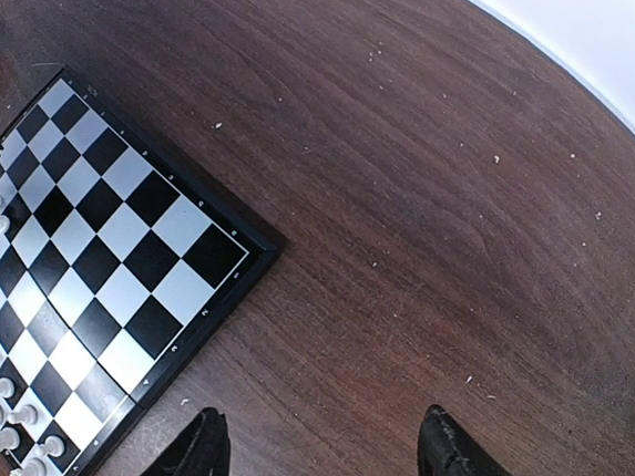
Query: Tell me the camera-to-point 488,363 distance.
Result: About 24.0 centimetres
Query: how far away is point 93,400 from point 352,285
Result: About 19.9 centimetres
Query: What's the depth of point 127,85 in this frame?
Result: About 28.9 centimetres
